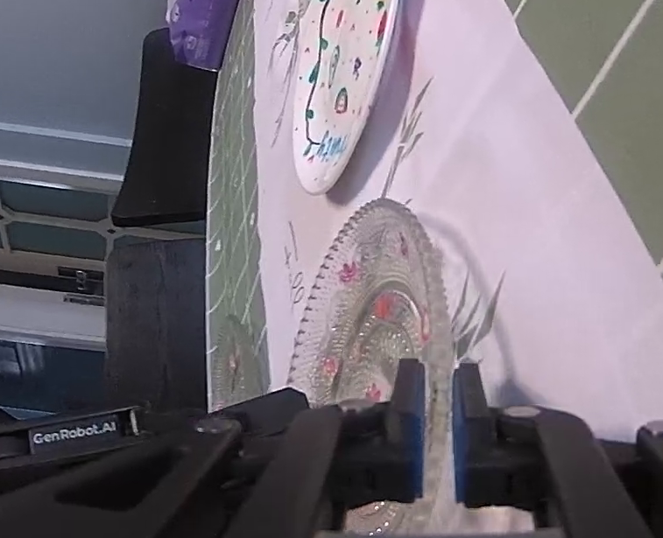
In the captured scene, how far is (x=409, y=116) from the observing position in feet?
0.786

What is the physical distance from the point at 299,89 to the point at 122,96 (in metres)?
1.077

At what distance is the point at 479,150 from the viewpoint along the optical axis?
18.7cm

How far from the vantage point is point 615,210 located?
0.129 meters

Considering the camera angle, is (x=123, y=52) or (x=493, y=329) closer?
(x=493, y=329)

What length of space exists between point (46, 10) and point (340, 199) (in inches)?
42.97

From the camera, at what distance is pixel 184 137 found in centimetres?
93.1

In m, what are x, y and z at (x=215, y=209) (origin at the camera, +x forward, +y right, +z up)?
(0.743, -0.133, 0.066)

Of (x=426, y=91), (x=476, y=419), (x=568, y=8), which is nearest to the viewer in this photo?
(x=476, y=419)

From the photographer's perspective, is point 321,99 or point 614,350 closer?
point 614,350

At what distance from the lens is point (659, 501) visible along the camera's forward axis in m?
0.074

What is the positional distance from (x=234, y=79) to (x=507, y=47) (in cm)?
61.6

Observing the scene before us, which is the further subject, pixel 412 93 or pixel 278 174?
pixel 278 174

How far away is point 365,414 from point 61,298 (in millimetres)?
2184

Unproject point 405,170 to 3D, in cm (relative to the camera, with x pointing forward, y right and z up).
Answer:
(23.6, 2.7, 3.6)

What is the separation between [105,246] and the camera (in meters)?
1.980

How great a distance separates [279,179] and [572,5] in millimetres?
311

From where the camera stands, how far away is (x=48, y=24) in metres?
1.150

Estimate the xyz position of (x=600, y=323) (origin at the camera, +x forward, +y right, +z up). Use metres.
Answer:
(0.131, 0.056, -0.012)

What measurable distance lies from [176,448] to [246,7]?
0.760 metres

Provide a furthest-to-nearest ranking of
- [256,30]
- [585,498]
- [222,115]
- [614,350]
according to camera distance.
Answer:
[222,115] → [256,30] → [614,350] → [585,498]

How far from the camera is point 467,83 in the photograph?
0.198 meters

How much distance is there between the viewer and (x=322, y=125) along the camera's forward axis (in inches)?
13.03
